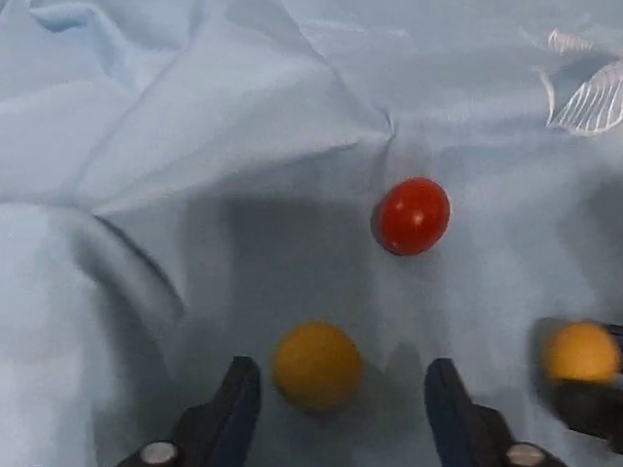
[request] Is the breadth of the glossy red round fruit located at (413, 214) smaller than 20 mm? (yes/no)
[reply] no
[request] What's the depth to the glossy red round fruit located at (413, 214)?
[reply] The glossy red round fruit located at (413, 214) lies at roughly 150 mm from the camera.
